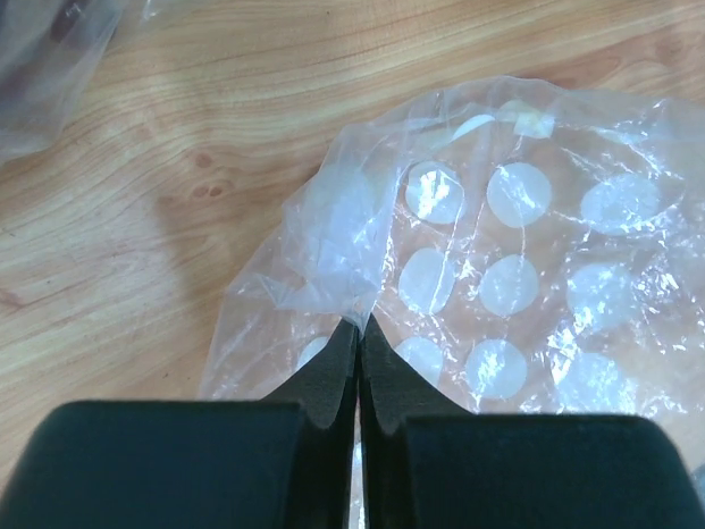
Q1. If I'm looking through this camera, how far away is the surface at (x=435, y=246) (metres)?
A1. That's 0.19 m.

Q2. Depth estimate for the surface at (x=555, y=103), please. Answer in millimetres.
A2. It's about 195 mm away.

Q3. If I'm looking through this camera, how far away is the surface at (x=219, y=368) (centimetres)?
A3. It's about 17 cm away.

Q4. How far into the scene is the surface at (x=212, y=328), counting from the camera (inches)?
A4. Approximately 7 in.

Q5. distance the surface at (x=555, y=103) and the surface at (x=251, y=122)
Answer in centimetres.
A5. Close to 13 cm.

